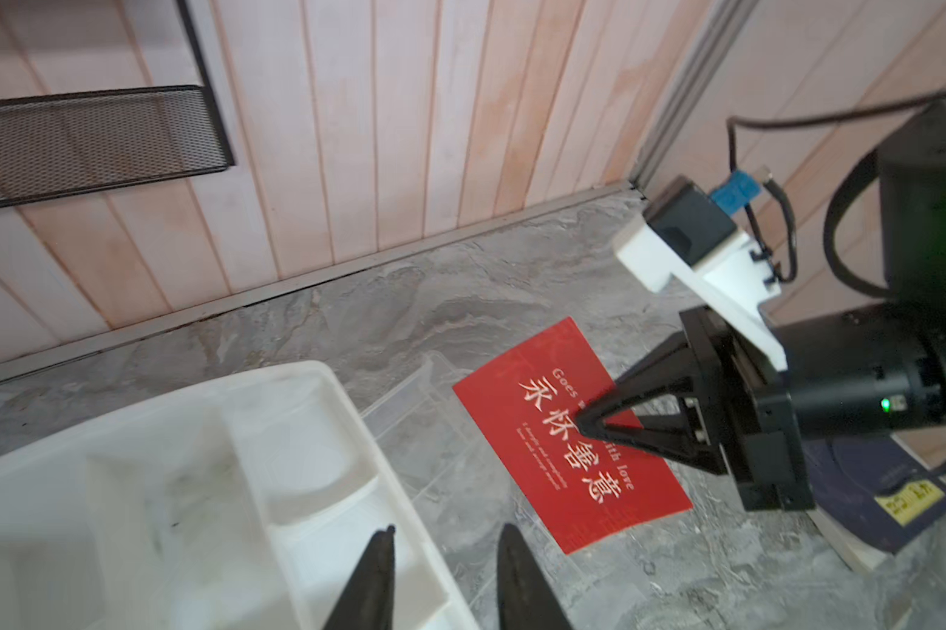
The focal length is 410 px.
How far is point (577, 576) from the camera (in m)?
0.39
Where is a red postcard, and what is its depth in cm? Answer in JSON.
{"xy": [595, 487], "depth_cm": 24.9}
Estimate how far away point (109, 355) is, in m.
0.45
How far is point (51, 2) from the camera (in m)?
0.29
